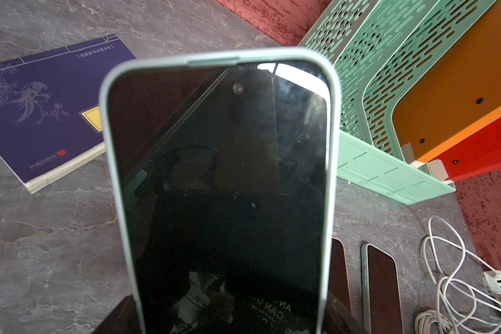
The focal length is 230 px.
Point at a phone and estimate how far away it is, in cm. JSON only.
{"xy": [220, 126], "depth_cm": 7.4}
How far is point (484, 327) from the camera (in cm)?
45.8
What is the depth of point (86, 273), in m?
0.208
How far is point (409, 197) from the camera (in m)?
0.482
